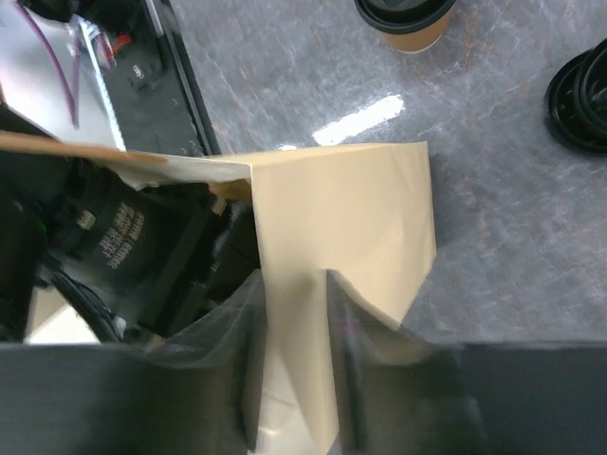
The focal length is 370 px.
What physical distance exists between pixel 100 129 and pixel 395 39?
430 millimetres

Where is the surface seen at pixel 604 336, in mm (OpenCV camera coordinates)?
(278, 99, 337)

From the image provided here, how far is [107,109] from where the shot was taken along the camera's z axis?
527 mm

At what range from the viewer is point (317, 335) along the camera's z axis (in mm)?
155

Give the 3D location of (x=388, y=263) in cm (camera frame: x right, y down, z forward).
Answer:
(5.3, 2.2, 22.7)

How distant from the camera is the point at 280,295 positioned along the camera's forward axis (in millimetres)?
136

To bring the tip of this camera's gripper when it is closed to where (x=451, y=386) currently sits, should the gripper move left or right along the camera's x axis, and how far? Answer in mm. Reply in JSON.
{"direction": "right", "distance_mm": 20}

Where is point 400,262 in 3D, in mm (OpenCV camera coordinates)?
(66, 22, 247)

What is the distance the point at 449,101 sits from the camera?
371 mm

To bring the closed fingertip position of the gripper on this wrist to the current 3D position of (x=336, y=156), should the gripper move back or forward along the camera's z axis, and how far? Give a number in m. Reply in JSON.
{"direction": "forward", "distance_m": 0.025}

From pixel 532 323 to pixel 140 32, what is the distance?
1.898ft

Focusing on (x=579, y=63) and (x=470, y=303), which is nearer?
(x=579, y=63)

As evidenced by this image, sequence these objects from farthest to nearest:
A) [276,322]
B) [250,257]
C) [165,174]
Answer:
1. [250,257]
2. [165,174]
3. [276,322]

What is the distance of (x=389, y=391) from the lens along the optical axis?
65 mm

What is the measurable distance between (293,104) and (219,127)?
0.10 m

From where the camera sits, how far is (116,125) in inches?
20.57

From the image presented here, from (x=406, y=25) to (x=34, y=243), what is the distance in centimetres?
29.4

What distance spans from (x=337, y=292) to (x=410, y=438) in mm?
68

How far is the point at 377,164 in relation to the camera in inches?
8.68

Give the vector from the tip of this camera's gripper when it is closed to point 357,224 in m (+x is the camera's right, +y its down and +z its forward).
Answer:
(0.030, -0.023, 0.043)

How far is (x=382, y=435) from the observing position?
0.235ft

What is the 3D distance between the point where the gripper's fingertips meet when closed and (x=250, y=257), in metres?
0.09

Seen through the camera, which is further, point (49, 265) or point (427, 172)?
point (427, 172)

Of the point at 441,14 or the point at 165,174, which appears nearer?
the point at 165,174

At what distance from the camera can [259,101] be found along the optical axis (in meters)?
0.44

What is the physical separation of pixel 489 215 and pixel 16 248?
14.62 inches

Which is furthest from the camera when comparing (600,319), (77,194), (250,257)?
(600,319)
